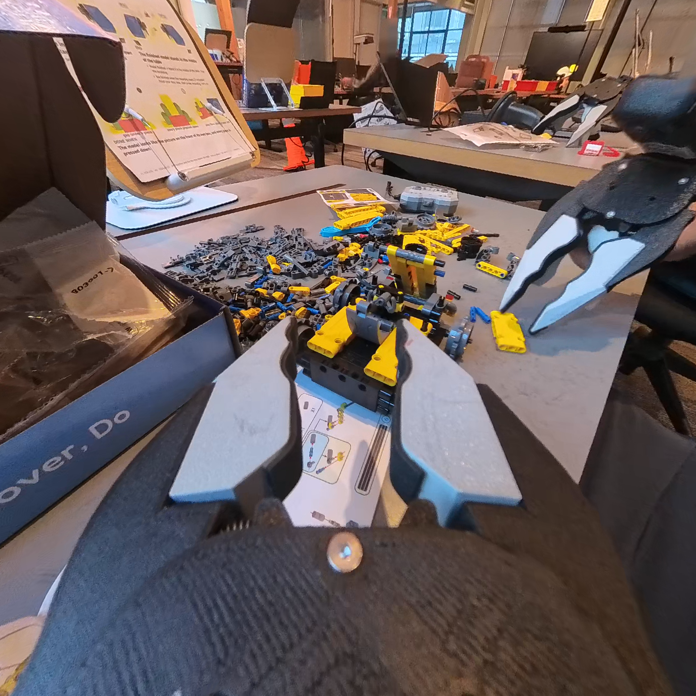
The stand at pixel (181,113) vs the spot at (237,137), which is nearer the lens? the stand at pixel (181,113)
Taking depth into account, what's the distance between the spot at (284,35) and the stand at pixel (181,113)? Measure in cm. 174.6 centimeters
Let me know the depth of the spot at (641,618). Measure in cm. 19.5 centimeters
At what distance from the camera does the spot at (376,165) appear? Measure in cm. 213.7 centimeters
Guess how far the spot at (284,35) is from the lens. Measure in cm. 157.4 centimeters
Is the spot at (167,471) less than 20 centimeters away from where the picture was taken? yes
